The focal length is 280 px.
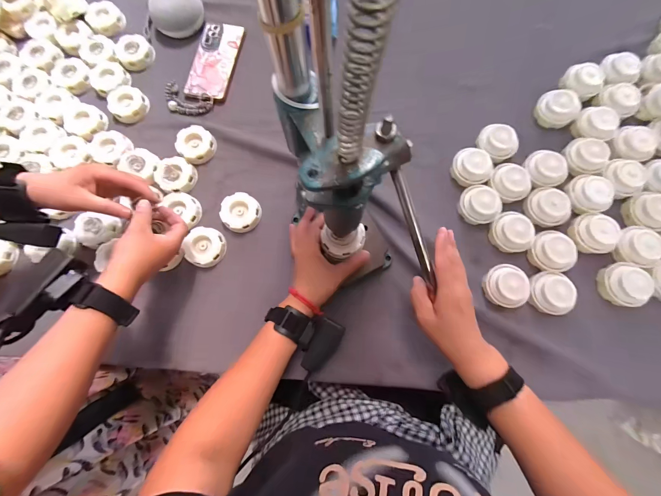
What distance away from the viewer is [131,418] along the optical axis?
444 mm

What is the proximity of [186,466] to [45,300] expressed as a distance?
209 mm

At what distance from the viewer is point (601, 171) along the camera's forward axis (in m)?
0.447

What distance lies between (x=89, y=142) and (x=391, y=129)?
0.553 m

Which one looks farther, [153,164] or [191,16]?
[191,16]

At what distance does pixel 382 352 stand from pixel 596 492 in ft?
0.788

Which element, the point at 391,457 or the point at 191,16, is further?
the point at 191,16

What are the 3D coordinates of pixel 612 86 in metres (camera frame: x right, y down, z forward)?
(0.475, -0.273, 0.476)

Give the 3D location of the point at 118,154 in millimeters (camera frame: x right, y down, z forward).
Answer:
(-361, -159, 481)

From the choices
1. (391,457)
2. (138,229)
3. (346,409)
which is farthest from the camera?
(346,409)

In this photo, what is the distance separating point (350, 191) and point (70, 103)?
59.1 cm

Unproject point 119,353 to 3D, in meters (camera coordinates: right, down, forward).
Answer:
(-0.325, 0.162, 0.434)

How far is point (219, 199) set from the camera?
47.0 centimetres

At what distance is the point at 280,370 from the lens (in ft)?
1.168

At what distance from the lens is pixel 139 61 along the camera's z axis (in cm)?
52.4

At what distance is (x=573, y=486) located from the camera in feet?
0.847

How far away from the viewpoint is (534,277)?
1.418 ft

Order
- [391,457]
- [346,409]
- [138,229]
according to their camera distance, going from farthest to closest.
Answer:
[346,409] > [138,229] > [391,457]

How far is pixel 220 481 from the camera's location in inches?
11.17

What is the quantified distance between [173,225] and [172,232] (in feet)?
0.067

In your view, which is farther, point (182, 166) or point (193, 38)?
point (193, 38)

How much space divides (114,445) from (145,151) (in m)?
0.449

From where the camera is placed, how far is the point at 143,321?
0.445 metres
